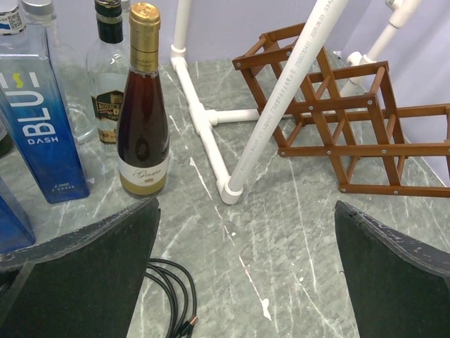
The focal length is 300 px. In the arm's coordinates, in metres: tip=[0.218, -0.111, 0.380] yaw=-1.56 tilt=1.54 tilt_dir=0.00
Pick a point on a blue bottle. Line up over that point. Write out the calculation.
Blue bottle: pixel (8, 44)
Going straight down, the gripper lands at: (177, 331)
Error right in the image ≈ -0.206 m
Error up in the image ≈ 0.176 m
Image right, in the arm's axes = (cos(yaw), sin(yaw)) = (cos(-1.56), sin(-1.56)) = (0.011, -1.000)
Image up, in the arm's axes = (-sin(yaw), cos(yaw)) = (1.000, 0.011)
Move = error right · image right + error up · image up = -0.206 · (0.011, -1.000) + 0.176 · (1.000, 0.011) = (0.174, 0.208) m
Goal = tip + move = (0.218, -0.111) + (0.174, 0.208) = (0.392, 0.097) m
Length of the move = √(0.174² + 0.208²) = 0.271 m
Lined up already (within 0.02 m)? 0.271 ≥ 0.02, so no
